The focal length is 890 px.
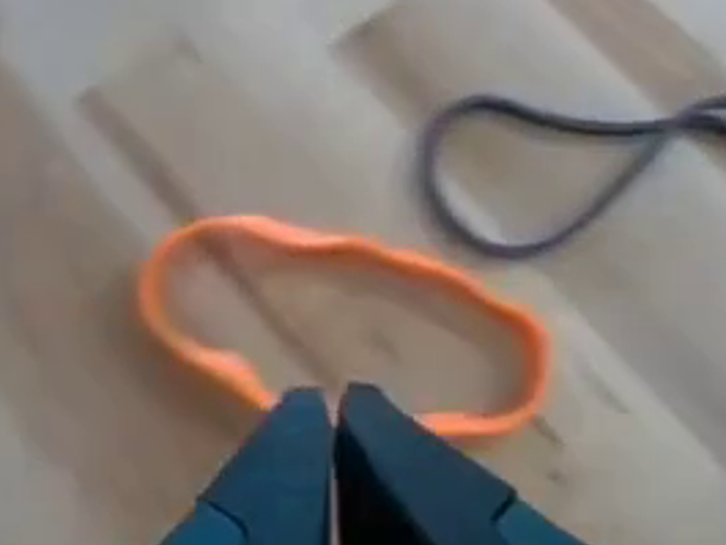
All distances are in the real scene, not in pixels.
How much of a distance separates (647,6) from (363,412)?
13.5 cm

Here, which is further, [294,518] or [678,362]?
[678,362]

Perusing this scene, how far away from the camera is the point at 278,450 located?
8.4cm

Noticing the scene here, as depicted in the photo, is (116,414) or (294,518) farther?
(116,414)

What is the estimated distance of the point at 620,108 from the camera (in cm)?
18.7

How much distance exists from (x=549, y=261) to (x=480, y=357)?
2.4 centimetres

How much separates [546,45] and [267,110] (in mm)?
60

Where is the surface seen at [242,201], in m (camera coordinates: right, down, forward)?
(-0.023, -0.014, 0.168)

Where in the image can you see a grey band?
(667, 127)

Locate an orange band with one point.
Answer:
(352, 313)

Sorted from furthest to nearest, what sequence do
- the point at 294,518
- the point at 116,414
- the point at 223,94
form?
1. the point at 223,94
2. the point at 116,414
3. the point at 294,518

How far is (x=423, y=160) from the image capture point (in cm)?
17.6

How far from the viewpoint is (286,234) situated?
16.5cm

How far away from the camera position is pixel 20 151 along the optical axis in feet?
0.53

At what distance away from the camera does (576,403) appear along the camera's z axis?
16.8 centimetres

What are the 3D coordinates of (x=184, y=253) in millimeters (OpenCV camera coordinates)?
(-33, -4, 162)

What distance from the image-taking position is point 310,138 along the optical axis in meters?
0.17

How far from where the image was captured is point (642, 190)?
0.18 metres

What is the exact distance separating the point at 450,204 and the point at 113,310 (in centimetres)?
6.7
